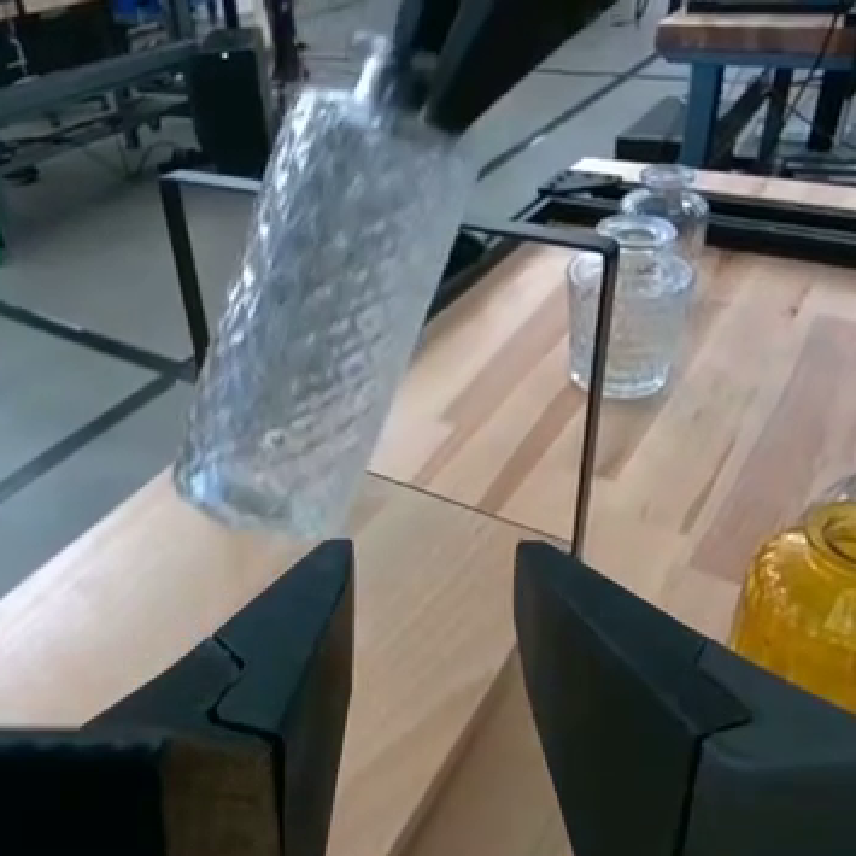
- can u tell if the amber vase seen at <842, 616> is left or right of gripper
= right
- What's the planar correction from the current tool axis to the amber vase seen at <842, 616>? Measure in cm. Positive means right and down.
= 13.7, 8.0
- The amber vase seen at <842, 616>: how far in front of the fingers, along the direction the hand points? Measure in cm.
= 11.5
